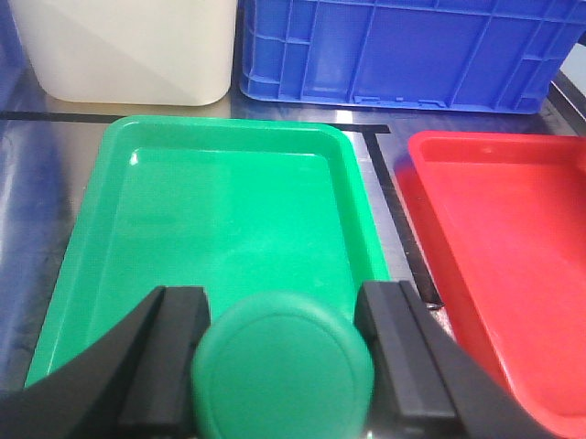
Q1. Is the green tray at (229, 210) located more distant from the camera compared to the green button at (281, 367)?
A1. yes

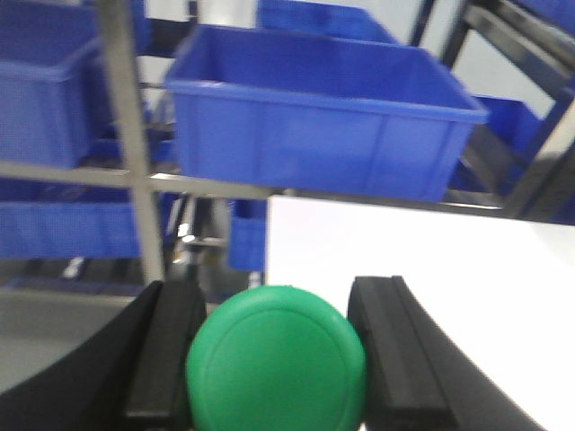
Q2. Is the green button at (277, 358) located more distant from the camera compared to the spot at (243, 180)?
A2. no

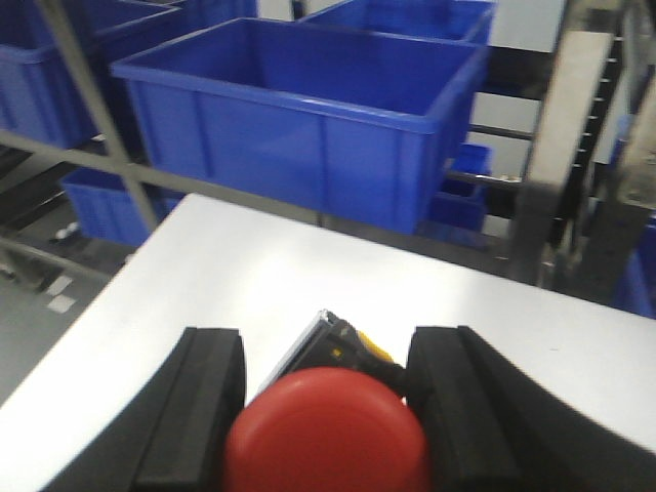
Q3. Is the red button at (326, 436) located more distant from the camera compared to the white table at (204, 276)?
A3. no

